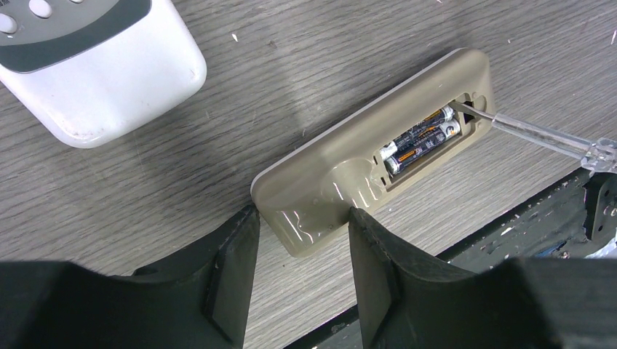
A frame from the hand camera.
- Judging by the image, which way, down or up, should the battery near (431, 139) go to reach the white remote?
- up
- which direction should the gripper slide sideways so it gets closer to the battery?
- right
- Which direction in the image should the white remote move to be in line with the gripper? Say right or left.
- right
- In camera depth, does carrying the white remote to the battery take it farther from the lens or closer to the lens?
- farther
